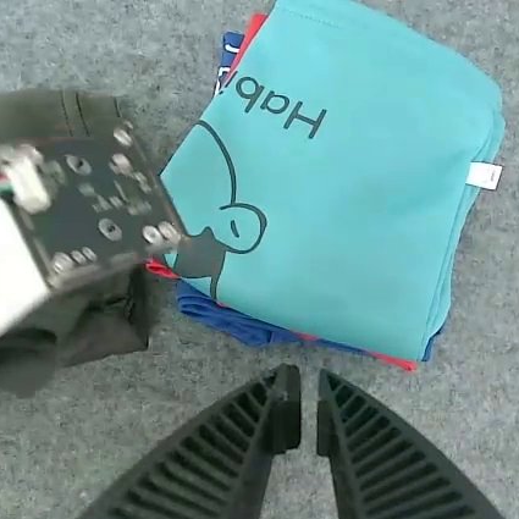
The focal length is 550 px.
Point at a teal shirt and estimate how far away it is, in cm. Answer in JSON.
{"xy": [353, 182], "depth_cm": 25.7}
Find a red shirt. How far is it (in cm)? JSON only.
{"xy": [250, 36], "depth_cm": 29.1}
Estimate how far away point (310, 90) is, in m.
0.27
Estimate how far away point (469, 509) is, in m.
0.09
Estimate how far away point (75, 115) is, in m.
0.29
